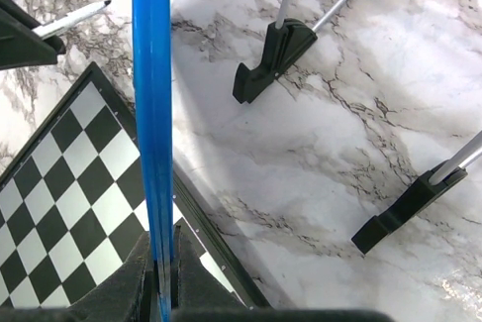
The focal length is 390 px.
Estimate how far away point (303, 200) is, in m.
0.288
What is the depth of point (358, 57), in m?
0.282
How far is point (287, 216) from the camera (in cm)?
29.3
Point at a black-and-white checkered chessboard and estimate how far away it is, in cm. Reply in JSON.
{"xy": [60, 221], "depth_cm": 38.4}
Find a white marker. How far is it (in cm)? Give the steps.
Position in the image: (56, 28)
Edges: (38, 35), (108, 4)
Span in pixels = √((108 - 38)² + (35 - 4)²) = 77 px
Physical span ≈ 6.1 cm
Depth = focal length · physical span / span in pixels = 390 · 6.1 / 77 = 30.9 cm
